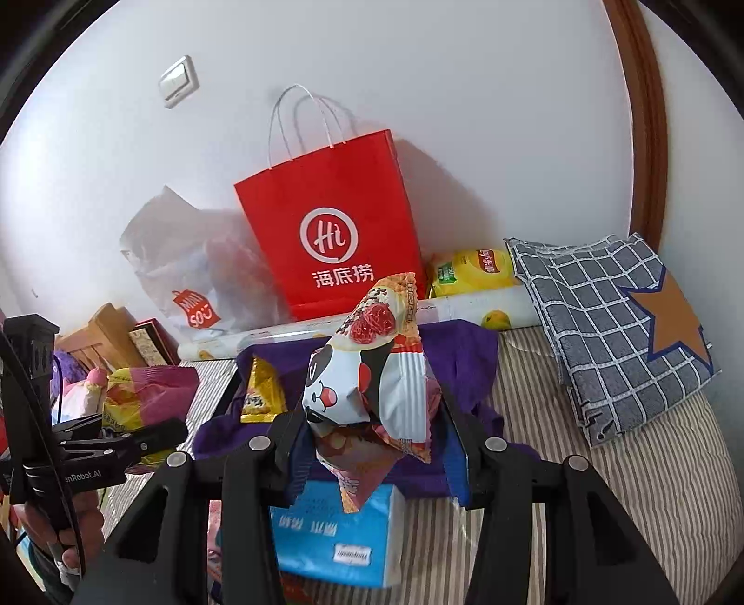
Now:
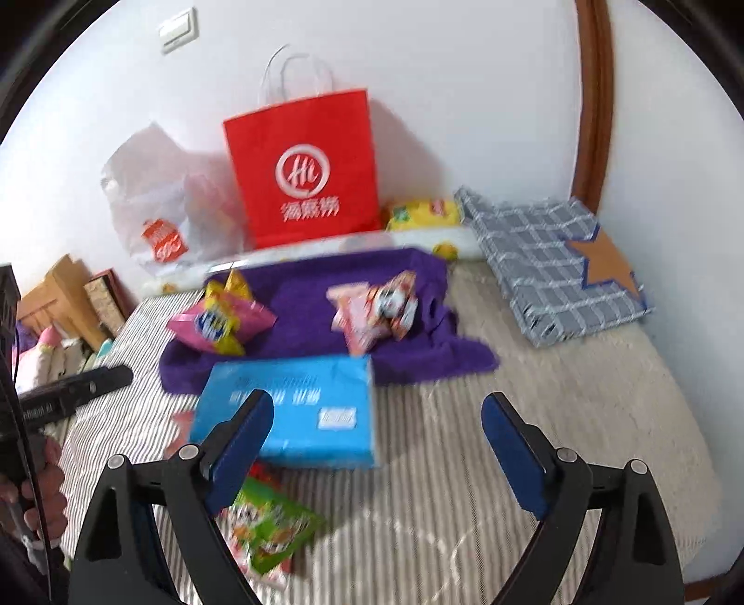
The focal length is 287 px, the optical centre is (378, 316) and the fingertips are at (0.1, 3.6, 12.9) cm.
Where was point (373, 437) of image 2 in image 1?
[388, 567]
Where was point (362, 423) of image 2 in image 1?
[376, 560]
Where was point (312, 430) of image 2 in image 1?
[328, 559]
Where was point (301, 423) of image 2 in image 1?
[318, 551]
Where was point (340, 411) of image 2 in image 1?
[355, 549]
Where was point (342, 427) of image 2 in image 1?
[356, 563]
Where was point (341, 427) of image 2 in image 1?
[355, 563]
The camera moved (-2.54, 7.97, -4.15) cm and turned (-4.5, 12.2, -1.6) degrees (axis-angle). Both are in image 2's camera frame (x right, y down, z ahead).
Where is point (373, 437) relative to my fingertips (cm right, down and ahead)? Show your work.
Same point in image 1: (388, 567)
Lens distortion: too large to triangulate
Depth ≈ 18.9 cm
Right of the camera ≈ -0.3 cm
Down from the camera ≈ 8.5 cm
From the fingertips = (right, down, depth) - fingertips = (-0.3, 8.5, 18.9) - (0.1, 3.6, 12.9) = (-0.4, 4.9, 6.0) cm
If I closed now, would that point be between the fingertips? no
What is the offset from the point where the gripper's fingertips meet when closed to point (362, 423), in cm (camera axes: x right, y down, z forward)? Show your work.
Same point in image 1: (376, 560)
Lens distortion: too large to triangulate
Depth ≈ 19.3 cm
Right of the camera ≈ -1.1 cm
Down from the camera ≈ 7.5 cm
From the fingertips = (right, down, depth) - fingertips = (-1.1, 7.5, 19.3) - (0.1, 3.6, 12.9) = (-1.2, 3.9, 6.4) cm
If I closed now, would that point be between the fingertips? no
